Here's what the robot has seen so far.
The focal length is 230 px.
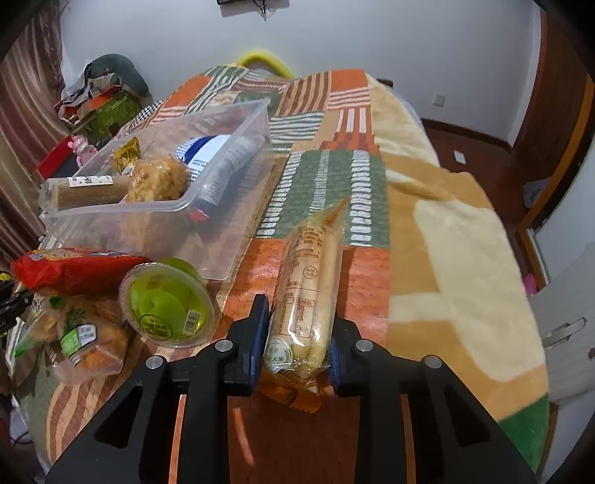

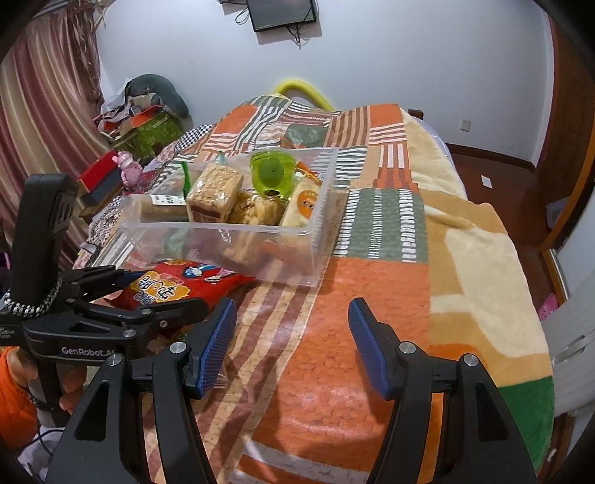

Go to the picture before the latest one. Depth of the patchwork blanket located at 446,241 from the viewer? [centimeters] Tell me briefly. I'd say 15.0 cm.
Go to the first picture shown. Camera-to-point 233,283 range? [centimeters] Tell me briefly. About 15.2 cm from the camera.
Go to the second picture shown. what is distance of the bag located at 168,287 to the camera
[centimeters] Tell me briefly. Estimated at 17.0 cm.
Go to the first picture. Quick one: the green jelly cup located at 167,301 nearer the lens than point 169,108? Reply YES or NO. YES.
